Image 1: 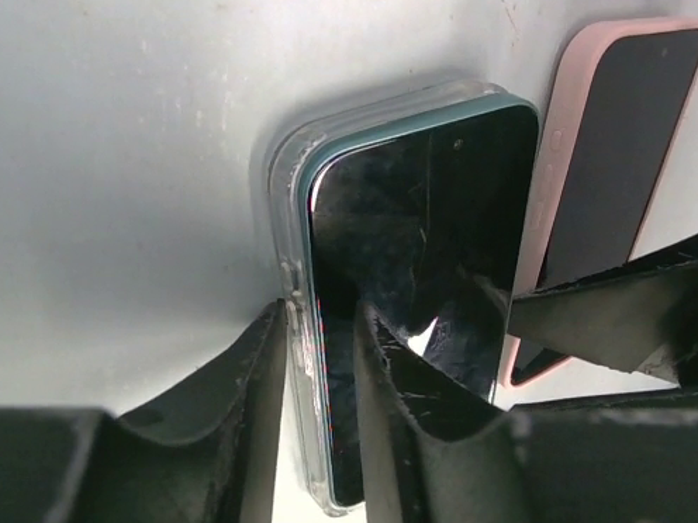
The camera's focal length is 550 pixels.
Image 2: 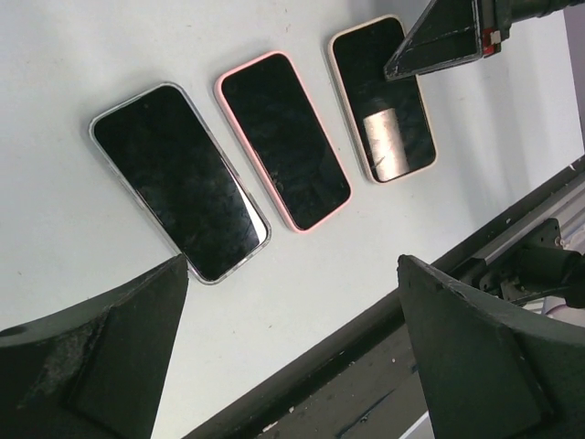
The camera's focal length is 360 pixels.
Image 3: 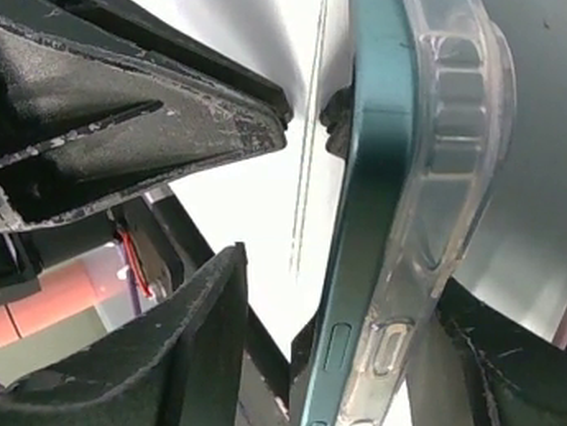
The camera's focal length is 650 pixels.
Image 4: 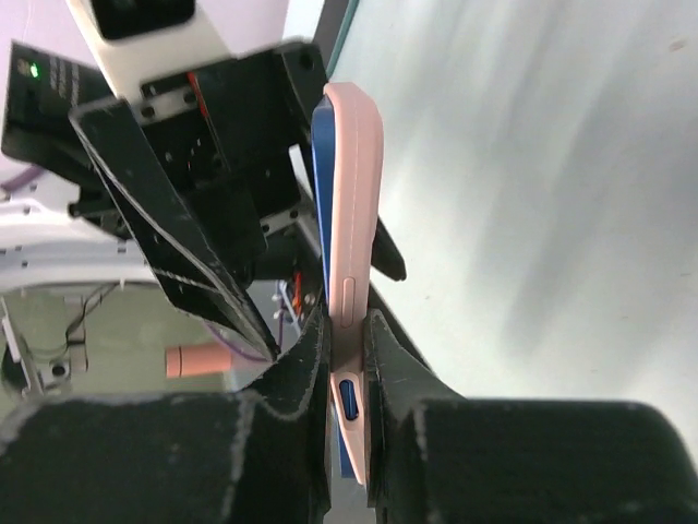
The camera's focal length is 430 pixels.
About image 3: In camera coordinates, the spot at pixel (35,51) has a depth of 16.7 cm.
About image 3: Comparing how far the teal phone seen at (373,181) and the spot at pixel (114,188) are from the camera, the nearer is the teal phone seen at (373,181).
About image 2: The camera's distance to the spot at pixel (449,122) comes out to 42.3 cm.
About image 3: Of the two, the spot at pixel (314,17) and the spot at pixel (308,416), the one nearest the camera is the spot at pixel (308,416).
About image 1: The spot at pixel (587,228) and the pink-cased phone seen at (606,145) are 3.4 cm apart.
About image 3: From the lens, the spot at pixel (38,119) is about 17.9 cm away.
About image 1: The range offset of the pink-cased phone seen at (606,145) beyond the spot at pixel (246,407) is 11.5 cm.
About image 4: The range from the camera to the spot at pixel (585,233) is 22.2 cm.
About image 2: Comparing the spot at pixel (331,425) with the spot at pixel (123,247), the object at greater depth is the spot at pixel (331,425).
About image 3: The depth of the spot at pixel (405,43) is 7.4 cm.
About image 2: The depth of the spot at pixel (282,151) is 30.9 cm.
